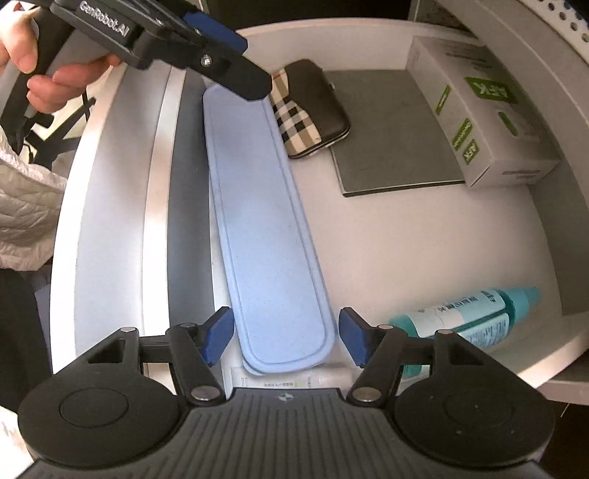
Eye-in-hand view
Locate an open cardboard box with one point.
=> I can't answer that: there isn't an open cardboard box in the photo.
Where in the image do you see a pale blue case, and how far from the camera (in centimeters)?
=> 265,228, 16.3 cm
